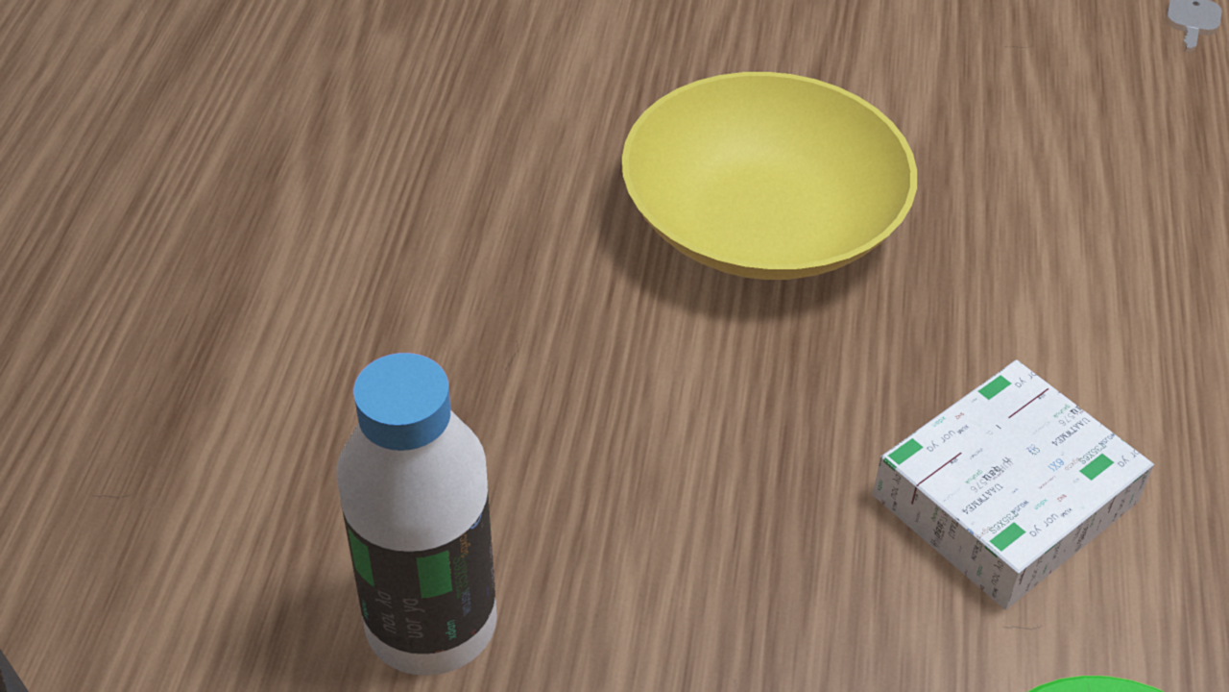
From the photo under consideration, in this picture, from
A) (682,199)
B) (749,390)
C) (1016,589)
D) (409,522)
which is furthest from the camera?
(682,199)

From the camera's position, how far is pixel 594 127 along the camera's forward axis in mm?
808

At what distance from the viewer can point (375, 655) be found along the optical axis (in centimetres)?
60.4

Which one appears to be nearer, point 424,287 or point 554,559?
point 554,559

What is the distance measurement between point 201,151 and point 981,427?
1.304 feet

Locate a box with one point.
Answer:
(1011,481)

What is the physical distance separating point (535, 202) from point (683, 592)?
0.747 ft

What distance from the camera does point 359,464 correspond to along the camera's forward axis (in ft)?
1.73

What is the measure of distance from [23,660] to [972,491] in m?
0.36

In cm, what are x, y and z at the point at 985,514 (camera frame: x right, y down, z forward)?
(14.1, 6.4, 61.9)

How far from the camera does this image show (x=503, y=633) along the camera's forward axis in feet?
2.00

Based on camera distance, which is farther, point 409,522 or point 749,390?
point 749,390

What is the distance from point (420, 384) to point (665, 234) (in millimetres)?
217

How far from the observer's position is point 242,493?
2.143 ft

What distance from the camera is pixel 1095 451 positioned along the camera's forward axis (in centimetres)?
64.0

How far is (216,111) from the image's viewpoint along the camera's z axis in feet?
2.66

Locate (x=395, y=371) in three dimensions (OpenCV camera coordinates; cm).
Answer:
(-7.0, 0.8, 52.1)

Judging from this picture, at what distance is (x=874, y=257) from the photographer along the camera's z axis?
74.9 cm

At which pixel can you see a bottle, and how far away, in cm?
[417,519], 52.9 cm
